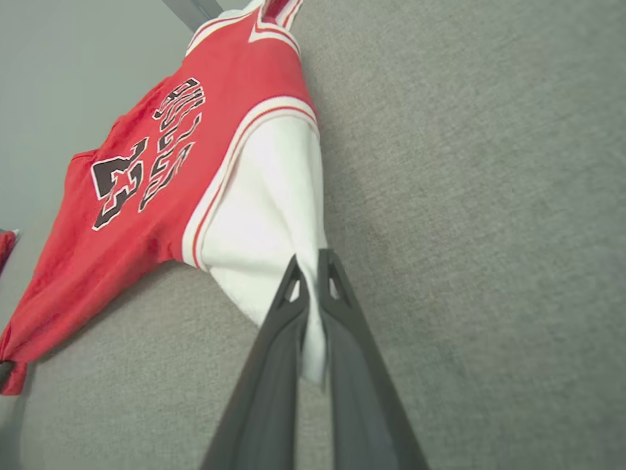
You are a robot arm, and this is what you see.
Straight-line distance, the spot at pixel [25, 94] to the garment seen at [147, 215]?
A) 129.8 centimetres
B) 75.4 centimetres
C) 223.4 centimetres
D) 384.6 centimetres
B
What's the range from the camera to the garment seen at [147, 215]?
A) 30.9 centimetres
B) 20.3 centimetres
B
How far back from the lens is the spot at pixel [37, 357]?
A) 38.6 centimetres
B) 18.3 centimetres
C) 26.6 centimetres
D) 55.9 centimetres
C
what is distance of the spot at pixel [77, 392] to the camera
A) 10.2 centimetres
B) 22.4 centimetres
B
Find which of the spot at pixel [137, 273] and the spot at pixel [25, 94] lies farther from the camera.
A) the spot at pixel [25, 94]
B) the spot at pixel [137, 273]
A
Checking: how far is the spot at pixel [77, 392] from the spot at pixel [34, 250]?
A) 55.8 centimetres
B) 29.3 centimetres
B
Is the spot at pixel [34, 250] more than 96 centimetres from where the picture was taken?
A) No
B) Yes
A
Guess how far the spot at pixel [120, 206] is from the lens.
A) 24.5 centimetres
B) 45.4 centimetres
A
